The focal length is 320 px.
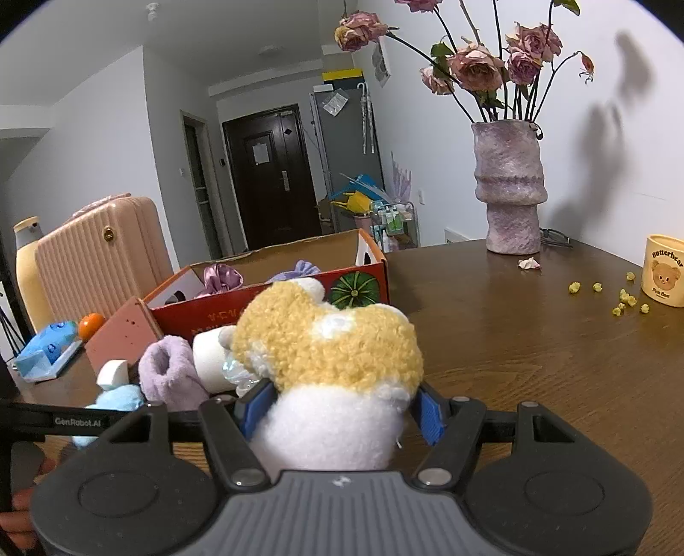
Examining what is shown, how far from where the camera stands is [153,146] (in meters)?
2.21

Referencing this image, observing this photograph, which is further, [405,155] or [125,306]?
[405,155]

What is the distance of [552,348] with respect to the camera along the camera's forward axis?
0.26 metres

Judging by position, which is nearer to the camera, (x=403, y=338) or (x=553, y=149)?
(x=403, y=338)

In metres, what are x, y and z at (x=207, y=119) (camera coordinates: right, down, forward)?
(-1.891, -2.657, 3.591)

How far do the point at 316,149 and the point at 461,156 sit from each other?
381.7 cm

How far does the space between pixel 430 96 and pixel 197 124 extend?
3426mm

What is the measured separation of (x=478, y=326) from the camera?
0.32 m

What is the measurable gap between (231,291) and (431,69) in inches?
21.13

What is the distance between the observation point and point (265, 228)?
4793mm

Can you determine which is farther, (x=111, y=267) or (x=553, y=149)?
(x=553, y=149)

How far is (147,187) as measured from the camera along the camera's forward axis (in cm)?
232.4

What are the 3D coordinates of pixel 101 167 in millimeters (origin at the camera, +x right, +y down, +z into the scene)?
(-2309, -1355, 2153)

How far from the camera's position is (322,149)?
108.93 inches

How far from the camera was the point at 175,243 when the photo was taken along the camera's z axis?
8.589ft

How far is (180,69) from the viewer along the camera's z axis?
2.61 m

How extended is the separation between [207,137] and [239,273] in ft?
13.43

